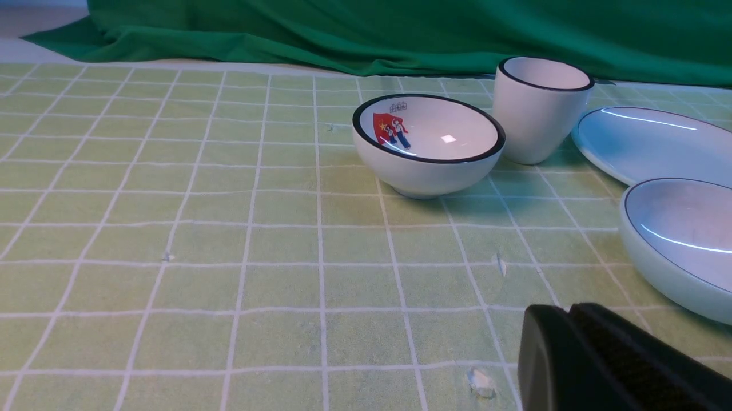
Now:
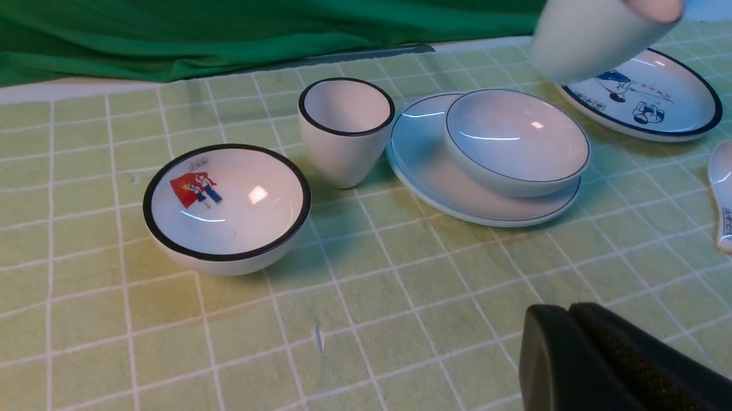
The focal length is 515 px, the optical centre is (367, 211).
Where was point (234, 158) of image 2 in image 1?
[431, 107]
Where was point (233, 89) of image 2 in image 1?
[420, 86]
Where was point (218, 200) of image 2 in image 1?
[407, 146]
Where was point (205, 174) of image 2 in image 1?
[400, 121]
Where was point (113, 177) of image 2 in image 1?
[315, 125]
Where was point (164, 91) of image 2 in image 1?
[361, 80]
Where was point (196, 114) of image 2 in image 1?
hidden
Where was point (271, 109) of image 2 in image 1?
hidden
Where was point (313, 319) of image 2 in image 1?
[494, 250]
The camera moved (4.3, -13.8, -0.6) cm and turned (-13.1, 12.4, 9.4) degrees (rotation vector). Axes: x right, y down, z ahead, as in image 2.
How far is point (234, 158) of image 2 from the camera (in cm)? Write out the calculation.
Same point in image 1: (431, 107)
Lens distortion: small
Corrected for the turn = (431, 107) rotated by (13.1, -12.4, -9.4) degrees = (290, -24)
Parallax in y = -24 - 158 = -182 px
Pixels from centre = -24 - 211 = -235 px
Depth = (focal length · move down - pixels from centre · move ahead) / parallax = (515 · (-13.8) - (-235) · (-0.6)) / (-182) = (-7107 - 141) / (-182) = -7248 / (-182) = 39.8 cm
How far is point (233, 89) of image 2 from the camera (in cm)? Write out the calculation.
Same point in image 1: (420, 86)
Lens distortion: small
Corrected for the turn = (420, 86) rotated by (13.1, -12.4, -9.4) degrees = (274, -48)
Parallax in y = -48 - 89 = -137 px
Pixels from centre = -48 - 211 = -259 px
Depth = (focal length · move down - pixels from centre · move ahead) / parallax = (515 · (-13.8) - (-259) · (-0.6)) / (-137) = (-7107 - 155.4) / (-137) = -7262.4 / (-137) = 53.0 cm
